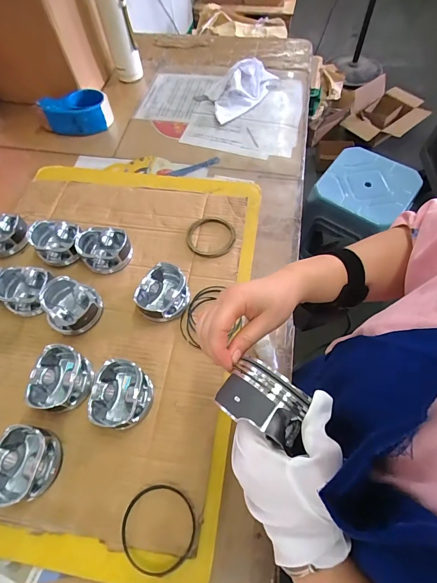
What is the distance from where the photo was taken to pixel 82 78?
0.752m

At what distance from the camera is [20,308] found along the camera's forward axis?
517 millimetres

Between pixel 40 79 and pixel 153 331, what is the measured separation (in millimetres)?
671

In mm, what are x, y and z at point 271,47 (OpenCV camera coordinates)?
(149, -686, 892)

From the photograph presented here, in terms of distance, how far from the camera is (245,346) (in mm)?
291

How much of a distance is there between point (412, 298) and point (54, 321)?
47.2 cm

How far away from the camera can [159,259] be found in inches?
22.60

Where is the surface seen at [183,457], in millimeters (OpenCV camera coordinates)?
(-46, 220, 420)

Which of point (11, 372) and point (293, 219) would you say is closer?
point (11, 372)

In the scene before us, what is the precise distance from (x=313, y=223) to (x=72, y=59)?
79.6cm

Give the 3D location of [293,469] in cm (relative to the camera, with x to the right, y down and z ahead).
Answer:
(5.4, 12.7, 22.6)

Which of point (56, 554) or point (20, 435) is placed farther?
point (20, 435)

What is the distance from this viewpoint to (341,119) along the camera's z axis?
1853 millimetres

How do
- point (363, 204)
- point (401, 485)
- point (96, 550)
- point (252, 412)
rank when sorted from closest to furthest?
point (401, 485) → point (252, 412) → point (96, 550) → point (363, 204)

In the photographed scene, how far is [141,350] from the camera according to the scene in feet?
1.616

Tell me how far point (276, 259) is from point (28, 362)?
1.448 feet

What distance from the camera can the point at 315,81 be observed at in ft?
4.888

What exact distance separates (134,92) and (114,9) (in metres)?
0.172

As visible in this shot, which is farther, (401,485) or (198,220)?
(198,220)

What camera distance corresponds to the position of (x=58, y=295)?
1.708 ft

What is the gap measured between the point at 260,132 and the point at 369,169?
0.518 metres

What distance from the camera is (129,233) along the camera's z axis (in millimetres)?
594

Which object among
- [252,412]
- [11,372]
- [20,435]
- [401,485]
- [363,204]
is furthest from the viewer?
[363,204]
